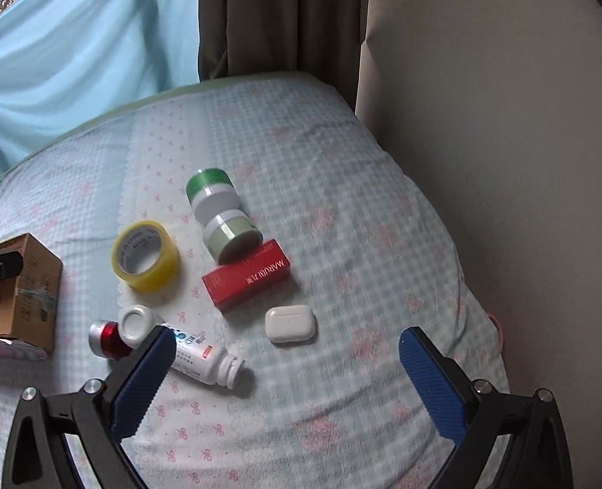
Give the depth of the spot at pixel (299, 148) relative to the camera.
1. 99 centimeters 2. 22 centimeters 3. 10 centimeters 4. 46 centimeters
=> 4. 46 centimeters
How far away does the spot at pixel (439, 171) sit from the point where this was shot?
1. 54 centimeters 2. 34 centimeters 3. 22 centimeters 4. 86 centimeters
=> 1. 54 centimeters
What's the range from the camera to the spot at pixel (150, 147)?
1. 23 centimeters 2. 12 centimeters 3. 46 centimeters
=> 3. 46 centimeters
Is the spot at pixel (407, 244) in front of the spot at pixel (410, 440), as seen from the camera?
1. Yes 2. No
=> 2. No
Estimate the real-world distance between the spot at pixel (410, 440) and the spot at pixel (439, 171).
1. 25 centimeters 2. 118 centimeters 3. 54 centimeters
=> 3. 54 centimeters
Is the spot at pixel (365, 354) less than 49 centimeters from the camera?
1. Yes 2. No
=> 1. Yes
